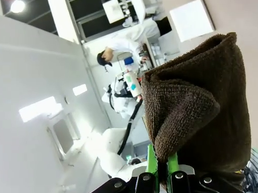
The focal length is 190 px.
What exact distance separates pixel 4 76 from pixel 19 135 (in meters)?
0.757

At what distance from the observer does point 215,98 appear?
4.91 inches

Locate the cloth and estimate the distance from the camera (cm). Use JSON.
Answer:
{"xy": [200, 110], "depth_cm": 11.1}

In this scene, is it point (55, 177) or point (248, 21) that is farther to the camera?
point (55, 177)

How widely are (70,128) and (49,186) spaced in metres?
1.324

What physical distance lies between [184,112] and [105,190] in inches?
2.57

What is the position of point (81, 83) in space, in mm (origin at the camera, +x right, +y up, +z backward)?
(-1207, 337, -4661)

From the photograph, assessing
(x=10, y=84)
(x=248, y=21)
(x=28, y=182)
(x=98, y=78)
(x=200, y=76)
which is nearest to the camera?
(x=200, y=76)

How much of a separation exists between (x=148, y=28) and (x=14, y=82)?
1878 mm

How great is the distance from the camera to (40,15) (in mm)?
5101

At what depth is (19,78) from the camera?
2292 millimetres

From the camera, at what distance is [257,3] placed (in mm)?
266

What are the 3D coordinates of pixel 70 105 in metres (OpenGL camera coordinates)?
(-1.165, -0.187, -3.624)

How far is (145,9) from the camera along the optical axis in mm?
1573

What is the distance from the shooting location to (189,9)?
19.53 inches

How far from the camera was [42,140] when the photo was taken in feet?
7.734

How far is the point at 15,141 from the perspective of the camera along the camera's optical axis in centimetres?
183.5

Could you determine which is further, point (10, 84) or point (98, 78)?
point (98, 78)
